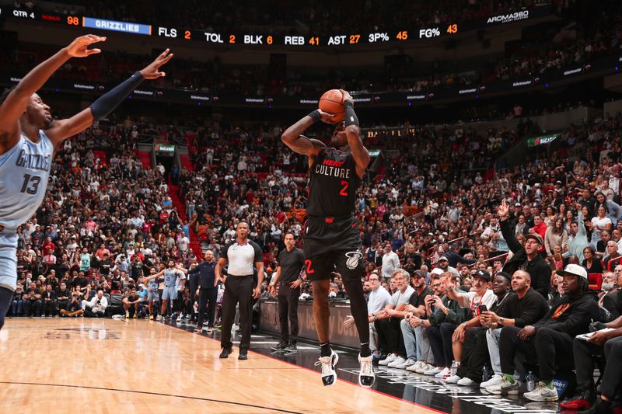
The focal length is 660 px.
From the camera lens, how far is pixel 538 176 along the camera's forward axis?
2230cm

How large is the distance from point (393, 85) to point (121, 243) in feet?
62.9

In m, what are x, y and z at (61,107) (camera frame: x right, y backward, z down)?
(-13.42, -35.62, -5.36)

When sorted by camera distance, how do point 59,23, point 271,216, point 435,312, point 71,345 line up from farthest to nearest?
point 59,23
point 271,216
point 71,345
point 435,312

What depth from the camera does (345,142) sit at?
6.19m

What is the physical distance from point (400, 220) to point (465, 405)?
18068 millimetres

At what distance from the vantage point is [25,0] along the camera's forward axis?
3484cm

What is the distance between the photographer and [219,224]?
1054 inches

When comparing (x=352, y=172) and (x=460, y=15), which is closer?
(x=352, y=172)

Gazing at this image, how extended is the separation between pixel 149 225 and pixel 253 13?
1885 cm

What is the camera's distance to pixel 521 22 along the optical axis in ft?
103

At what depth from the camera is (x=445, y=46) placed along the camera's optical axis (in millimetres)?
37188

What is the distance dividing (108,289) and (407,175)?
1522 centimetres

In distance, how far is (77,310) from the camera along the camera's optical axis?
20.3 m

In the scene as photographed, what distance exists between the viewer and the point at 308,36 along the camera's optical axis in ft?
119

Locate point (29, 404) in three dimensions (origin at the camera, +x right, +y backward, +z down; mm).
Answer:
(-2548, -5996, 1791)

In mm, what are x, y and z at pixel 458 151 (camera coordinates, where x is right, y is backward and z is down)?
(7136, -32031, -2711)

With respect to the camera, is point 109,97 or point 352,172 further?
point 352,172

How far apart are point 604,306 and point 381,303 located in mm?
3476

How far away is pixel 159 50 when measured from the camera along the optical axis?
37906mm

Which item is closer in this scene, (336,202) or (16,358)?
(336,202)

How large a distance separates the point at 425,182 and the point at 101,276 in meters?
15.3

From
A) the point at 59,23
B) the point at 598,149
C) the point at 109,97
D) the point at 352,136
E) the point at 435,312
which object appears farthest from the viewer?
the point at 59,23
